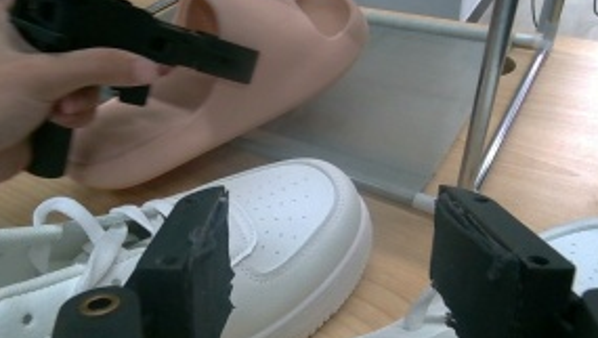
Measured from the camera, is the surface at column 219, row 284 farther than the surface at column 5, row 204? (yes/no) No
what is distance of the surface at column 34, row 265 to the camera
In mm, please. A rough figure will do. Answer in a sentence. I'd say 196 mm.
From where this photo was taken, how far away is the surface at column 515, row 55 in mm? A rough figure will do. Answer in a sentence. The surface at column 515, row 55 sits about 443 mm away.
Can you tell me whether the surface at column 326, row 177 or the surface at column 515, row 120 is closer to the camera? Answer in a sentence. That would be the surface at column 326, row 177.
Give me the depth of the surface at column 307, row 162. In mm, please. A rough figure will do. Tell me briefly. Estimated at 259 mm.
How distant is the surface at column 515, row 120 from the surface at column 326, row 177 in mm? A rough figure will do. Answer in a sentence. That's roughly 198 mm.
